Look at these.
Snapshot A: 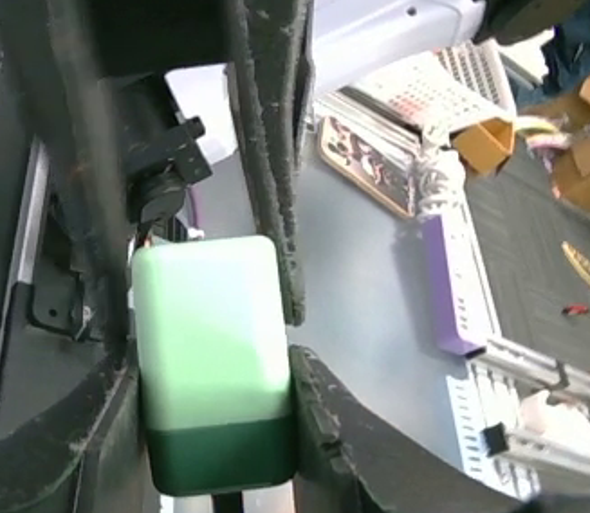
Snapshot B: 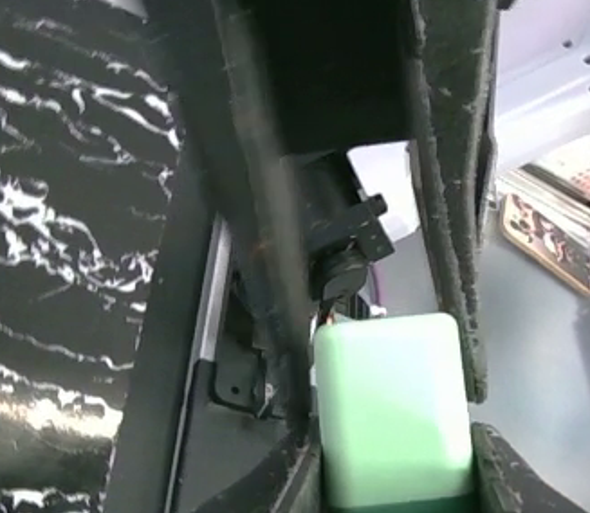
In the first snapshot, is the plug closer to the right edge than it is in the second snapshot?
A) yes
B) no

B)

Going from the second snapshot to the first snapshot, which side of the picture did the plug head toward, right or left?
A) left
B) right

A)

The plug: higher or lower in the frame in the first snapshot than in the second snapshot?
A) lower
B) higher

B)

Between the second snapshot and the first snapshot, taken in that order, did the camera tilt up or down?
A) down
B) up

A)

